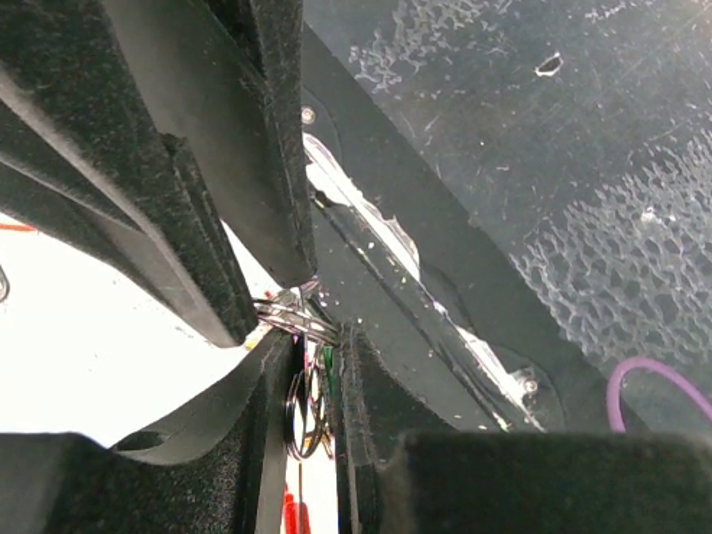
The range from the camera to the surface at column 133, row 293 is 34.9 cm.
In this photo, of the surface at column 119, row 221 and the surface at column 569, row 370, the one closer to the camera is the surface at column 119, row 221.
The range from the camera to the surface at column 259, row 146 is 9.6 cm.
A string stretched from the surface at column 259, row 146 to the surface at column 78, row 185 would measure 3.0 cm.
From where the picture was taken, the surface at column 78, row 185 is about 8.9 cm away.
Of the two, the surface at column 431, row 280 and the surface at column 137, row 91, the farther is the surface at column 431, row 280.
